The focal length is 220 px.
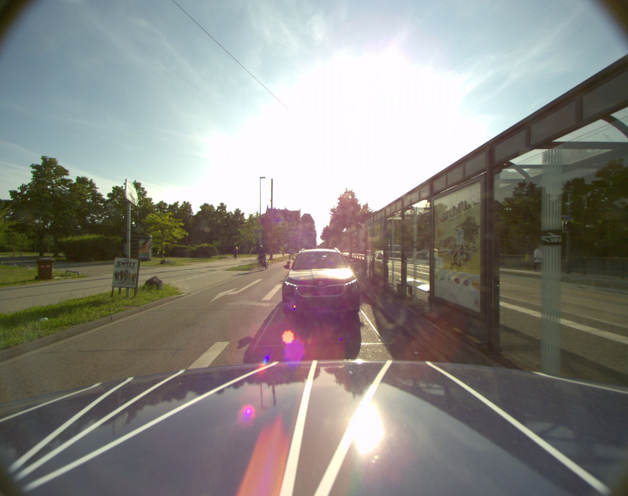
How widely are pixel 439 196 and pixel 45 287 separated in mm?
13550

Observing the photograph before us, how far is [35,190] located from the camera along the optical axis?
1148 inches

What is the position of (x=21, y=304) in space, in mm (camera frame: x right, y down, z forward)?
(-8108, 1502, 6090)

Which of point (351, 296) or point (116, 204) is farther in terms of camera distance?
point (116, 204)

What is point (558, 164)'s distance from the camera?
1.92 m

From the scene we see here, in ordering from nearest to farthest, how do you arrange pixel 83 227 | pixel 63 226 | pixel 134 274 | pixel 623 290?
pixel 134 274, pixel 623 290, pixel 63 226, pixel 83 227

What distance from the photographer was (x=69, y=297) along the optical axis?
715 centimetres

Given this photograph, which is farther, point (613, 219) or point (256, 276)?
point (613, 219)

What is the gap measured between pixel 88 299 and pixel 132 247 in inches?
708

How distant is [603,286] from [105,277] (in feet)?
73.4

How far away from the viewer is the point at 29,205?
29113 mm

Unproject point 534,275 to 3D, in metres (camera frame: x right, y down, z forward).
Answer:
(11.57, 1.33, 11.65)

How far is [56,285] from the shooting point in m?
8.98

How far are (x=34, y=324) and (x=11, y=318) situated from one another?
40.7 inches

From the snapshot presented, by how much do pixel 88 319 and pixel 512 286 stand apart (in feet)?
50.3

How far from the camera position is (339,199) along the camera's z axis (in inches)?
682

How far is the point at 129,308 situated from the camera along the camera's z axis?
6.05 metres

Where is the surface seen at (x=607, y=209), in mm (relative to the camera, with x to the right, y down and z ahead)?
(26096, -3621, 19702)

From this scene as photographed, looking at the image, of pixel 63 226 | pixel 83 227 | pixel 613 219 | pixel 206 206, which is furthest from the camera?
pixel 206 206

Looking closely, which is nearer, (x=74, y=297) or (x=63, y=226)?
(x=74, y=297)

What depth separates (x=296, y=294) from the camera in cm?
434

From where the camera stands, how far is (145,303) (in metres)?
6.57

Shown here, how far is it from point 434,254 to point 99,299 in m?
9.19
